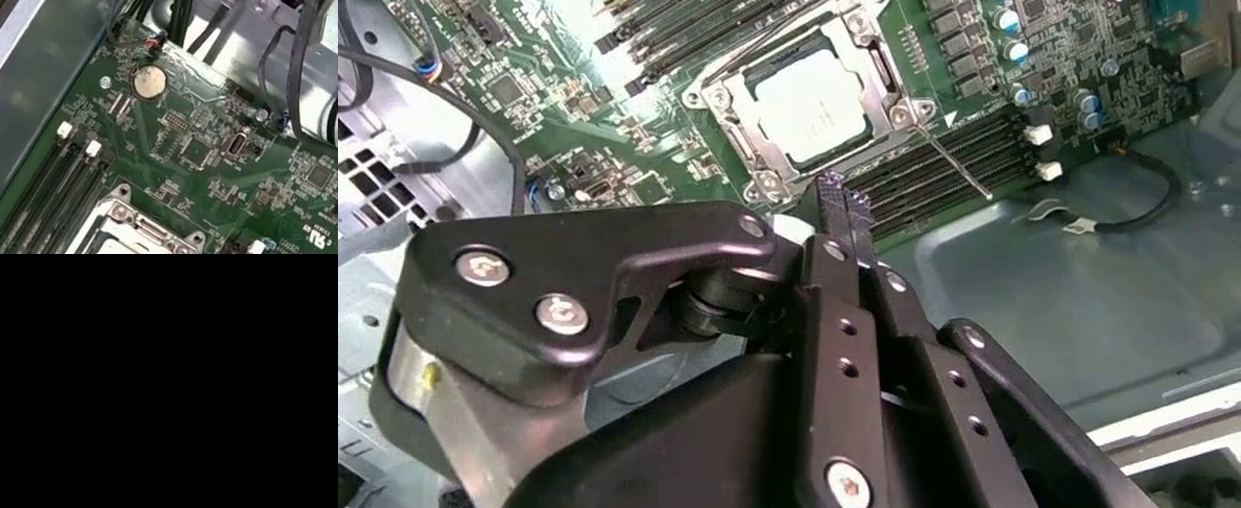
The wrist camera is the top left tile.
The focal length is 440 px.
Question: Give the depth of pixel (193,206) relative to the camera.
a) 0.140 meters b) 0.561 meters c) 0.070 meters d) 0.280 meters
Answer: d

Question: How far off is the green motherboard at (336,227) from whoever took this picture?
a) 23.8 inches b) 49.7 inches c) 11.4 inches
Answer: c

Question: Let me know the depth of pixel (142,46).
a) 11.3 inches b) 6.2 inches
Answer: a

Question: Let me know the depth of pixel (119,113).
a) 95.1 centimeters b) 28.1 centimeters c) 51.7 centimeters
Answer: b

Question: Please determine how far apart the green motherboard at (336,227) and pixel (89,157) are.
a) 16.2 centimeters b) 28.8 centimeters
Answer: a

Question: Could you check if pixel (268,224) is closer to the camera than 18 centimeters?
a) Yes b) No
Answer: b

